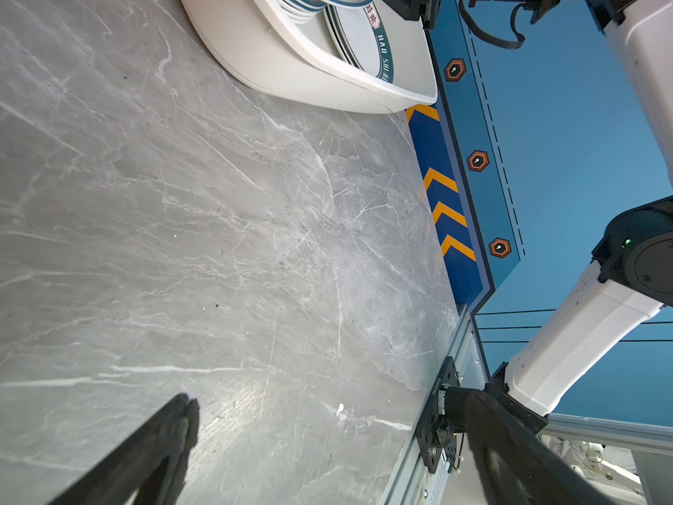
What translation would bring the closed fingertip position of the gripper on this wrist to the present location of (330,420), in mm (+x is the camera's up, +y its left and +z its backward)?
(-107, 4, -190)

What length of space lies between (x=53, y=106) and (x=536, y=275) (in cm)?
80.0

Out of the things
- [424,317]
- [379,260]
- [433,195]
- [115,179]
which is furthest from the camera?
[433,195]

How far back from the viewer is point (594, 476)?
3.208ft

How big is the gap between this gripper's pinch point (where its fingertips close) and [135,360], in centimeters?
13.7

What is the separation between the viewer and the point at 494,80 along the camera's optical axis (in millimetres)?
605

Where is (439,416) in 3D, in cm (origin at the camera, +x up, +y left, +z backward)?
(-24.9, -16.6, -46.7)

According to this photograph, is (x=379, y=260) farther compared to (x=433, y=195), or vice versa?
(x=433, y=195)

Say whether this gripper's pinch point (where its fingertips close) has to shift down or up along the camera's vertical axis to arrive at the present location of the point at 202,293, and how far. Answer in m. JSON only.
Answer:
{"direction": "up", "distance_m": 0.022}

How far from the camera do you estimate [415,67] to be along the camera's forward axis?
0.52m

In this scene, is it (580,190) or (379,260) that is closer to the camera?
(379,260)

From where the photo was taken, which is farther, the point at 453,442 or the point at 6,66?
the point at 453,442

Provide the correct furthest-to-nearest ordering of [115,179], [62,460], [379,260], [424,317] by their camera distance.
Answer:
1. [424,317]
2. [379,260]
3. [115,179]
4. [62,460]

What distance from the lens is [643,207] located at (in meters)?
0.32

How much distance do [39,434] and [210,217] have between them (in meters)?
0.14

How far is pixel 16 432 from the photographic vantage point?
126mm

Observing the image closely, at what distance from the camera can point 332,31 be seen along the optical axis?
0.38 meters

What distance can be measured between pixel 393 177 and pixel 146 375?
1.485 feet

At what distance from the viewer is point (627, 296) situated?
0.30 m

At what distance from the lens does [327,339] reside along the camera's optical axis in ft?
0.99

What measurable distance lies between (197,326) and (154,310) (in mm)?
30

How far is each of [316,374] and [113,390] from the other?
167mm

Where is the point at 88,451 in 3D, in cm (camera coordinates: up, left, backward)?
(-9.5, 12.7, -14.4)

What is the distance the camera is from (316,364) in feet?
0.93

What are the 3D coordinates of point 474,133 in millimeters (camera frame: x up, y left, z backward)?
(254, -314, -647)

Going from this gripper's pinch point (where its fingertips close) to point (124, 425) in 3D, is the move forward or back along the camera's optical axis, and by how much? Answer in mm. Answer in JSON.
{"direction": "forward", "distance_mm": 62}

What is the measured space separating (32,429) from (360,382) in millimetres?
273
